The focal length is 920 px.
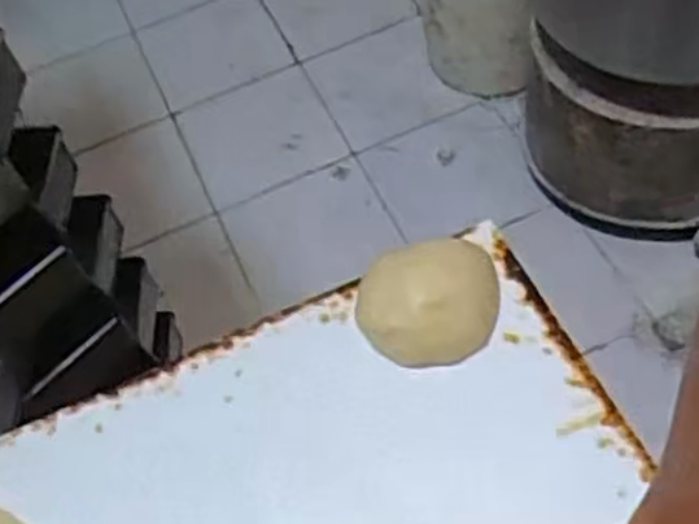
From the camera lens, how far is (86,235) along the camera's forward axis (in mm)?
1038

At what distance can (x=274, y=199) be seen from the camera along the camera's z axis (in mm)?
1879

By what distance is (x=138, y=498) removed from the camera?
25.57 inches

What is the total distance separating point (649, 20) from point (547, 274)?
568mm

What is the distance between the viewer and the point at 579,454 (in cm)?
63.1

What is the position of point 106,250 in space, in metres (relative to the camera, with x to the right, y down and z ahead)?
(-0.263, -0.012, 1.007)

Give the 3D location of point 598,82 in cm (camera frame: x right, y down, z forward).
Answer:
(37.3, -26.9, 138.6)

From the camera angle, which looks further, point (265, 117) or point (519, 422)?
point (265, 117)

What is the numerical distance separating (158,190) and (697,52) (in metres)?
1.04

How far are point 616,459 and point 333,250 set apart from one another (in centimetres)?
133.3

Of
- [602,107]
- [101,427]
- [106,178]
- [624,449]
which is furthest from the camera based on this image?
[106,178]

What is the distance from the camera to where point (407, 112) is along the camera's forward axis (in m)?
1.89

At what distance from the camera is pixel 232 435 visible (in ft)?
2.20

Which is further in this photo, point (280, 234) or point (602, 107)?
point (280, 234)

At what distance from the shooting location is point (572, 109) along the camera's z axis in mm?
1441

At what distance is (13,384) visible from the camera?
2.837 ft

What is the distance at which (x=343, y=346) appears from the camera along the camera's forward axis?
69.9 centimetres

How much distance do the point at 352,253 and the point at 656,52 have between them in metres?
0.80

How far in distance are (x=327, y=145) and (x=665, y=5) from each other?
0.79 meters

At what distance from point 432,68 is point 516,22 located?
27.6cm

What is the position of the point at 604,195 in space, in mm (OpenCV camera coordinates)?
(434, -113, 1565)

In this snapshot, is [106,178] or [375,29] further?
[375,29]

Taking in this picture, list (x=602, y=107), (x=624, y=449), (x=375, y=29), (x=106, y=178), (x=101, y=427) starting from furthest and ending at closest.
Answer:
(x=375, y=29) → (x=106, y=178) → (x=602, y=107) → (x=101, y=427) → (x=624, y=449)
